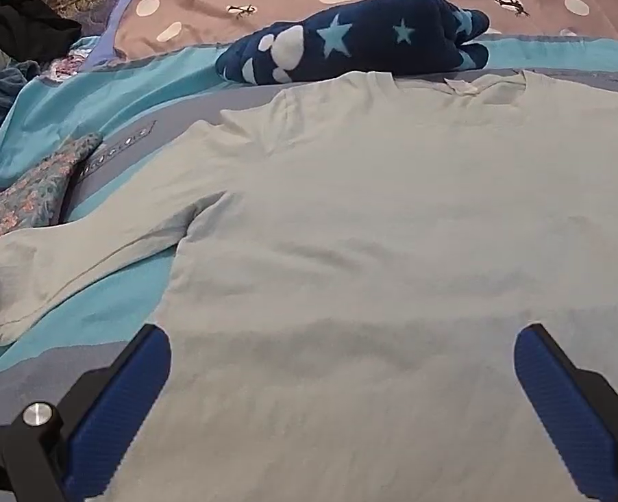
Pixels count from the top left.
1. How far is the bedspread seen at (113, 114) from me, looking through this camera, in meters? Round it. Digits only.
0.63
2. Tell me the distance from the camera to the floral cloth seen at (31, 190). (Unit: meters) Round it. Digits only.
0.45
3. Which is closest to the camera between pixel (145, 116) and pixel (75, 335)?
pixel (75, 335)
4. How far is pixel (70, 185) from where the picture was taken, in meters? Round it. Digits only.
0.51
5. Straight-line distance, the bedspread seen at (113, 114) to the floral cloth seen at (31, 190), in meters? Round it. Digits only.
0.24
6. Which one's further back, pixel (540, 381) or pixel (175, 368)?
pixel (175, 368)
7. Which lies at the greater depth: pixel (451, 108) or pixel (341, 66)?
pixel (341, 66)
